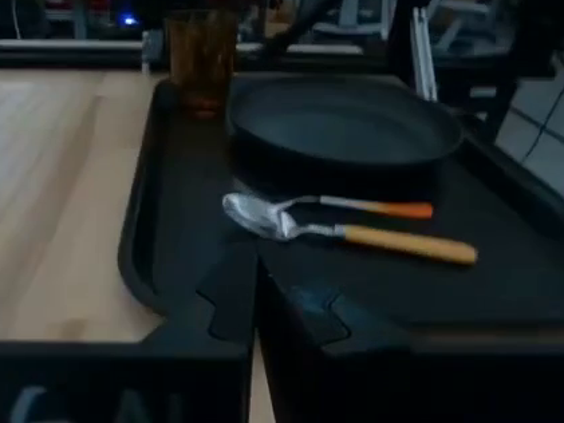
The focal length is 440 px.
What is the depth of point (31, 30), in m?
2.912
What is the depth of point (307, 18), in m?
0.675
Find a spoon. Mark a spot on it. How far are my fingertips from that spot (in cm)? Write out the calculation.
Where the fingertips would meet: pixel (260, 263), depth ≈ 11.0 cm
Spoon: pixel (260, 216), depth ≈ 34.4 cm
Ahead = object depth - fingertip depth = 34.4 - 11.0 = 23.4 cm
Right of the fingertips ≈ 2.2 cm
Down from the fingertips ≈ 0.4 cm
Total distance = √(ahead² + right² + down²) = √(23.4² + 2.2² + 0.4²) = 23.5 cm
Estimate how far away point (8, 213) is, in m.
0.360
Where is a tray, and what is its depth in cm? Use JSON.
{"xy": [552, 277], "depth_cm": 31.3}
